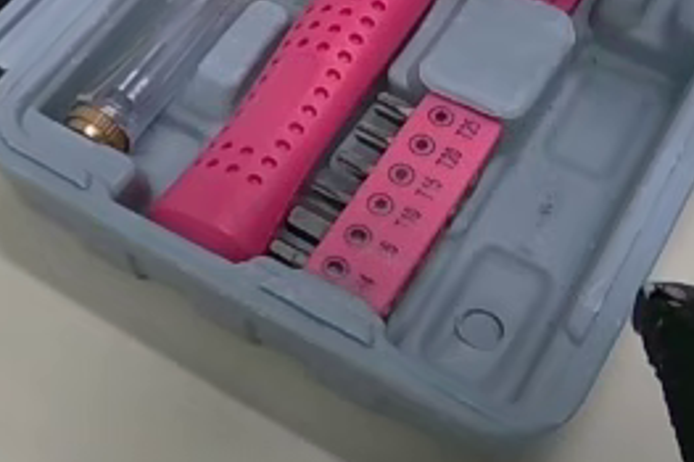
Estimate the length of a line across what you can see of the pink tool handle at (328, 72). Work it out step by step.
Actual size ~ 1.9 cm
Opposite edges: (286, 40), (362, 97)
Size in the image = sqrt((362 - 286)**2 + (97 - 40)**2) = 95 px
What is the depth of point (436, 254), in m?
0.182
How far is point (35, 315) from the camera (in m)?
0.191
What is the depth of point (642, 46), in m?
0.204
